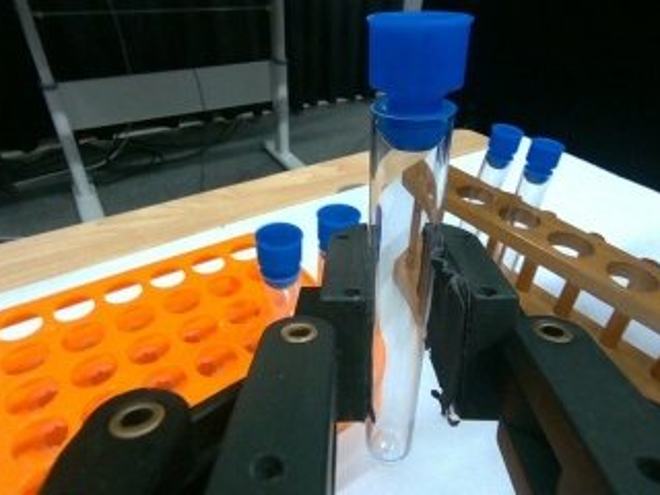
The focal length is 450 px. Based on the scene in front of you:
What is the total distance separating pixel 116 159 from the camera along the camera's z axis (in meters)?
1.858

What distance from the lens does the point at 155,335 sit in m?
0.211

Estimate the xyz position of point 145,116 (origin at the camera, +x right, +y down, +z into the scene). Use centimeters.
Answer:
(-63.3, -45.2, 158.1)

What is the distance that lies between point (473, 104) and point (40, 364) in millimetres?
1389

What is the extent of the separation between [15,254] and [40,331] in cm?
20.0

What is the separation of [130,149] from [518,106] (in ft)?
5.070

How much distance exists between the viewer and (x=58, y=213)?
155.7 centimetres

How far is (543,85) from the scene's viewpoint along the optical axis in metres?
1.118

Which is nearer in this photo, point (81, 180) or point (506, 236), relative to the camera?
point (506, 236)

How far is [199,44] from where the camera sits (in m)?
1.903

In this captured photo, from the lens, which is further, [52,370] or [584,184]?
[584,184]

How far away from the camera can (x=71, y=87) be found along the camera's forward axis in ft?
4.671

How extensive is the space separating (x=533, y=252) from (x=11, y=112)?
2119 millimetres

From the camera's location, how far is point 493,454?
214 millimetres

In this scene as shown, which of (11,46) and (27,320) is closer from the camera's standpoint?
(27,320)

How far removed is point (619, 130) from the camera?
964 mm

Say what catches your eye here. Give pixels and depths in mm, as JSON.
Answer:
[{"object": "blue-capped test tube", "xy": [405, 256], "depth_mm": 75}, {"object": "orange rack", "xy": [75, 361], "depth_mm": 198}]

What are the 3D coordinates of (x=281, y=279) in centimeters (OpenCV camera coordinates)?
(-1.7, 1.1, 15.7)
